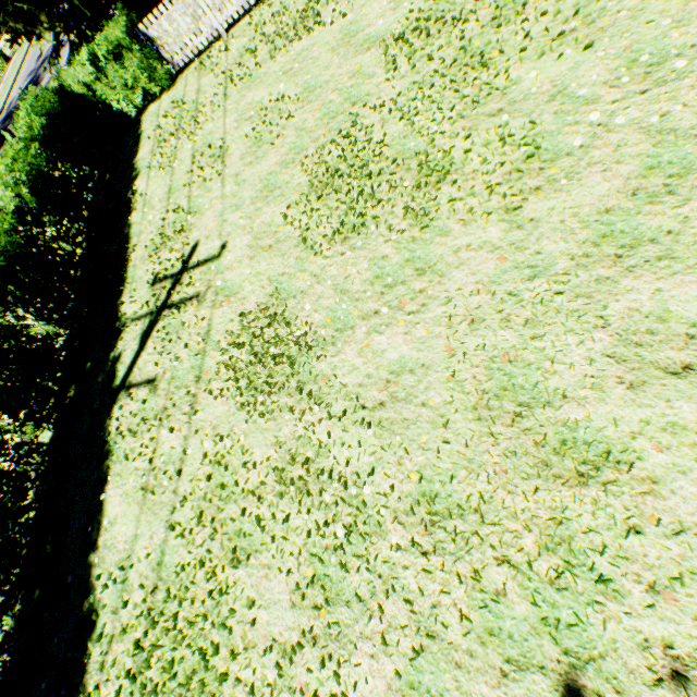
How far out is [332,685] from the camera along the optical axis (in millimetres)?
3459

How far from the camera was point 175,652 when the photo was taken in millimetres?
4355

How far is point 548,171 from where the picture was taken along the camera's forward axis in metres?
4.22

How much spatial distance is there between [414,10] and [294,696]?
10.5 metres

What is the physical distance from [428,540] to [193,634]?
328 centimetres

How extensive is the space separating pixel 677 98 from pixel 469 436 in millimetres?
4343

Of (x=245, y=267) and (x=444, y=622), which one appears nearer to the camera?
(x=444, y=622)

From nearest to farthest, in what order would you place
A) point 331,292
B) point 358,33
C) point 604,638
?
1. point 604,638
2. point 331,292
3. point 358,33

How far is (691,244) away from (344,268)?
3.81m

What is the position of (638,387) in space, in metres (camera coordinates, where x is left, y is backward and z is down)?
(-2.62, -3.14, 0.35)

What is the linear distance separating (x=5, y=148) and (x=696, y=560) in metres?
14.4

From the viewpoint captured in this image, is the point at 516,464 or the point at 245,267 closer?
the point at 516,464

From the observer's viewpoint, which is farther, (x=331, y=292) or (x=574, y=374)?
(x=331, y=292)

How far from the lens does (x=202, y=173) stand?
811cm

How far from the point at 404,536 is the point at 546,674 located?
1.46 m

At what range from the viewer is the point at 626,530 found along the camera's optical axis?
2859mm

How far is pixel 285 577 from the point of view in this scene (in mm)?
4035

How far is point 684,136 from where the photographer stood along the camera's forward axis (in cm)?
366

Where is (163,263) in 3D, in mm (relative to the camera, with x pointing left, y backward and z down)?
(4010, -7570, -1857)

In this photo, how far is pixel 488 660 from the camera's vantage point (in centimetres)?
299

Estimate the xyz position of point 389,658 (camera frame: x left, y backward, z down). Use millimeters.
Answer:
(-389, -3320, 2952)

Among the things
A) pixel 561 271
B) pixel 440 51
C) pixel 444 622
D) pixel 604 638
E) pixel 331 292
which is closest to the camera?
pixel 604 638

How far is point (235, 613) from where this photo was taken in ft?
13.7
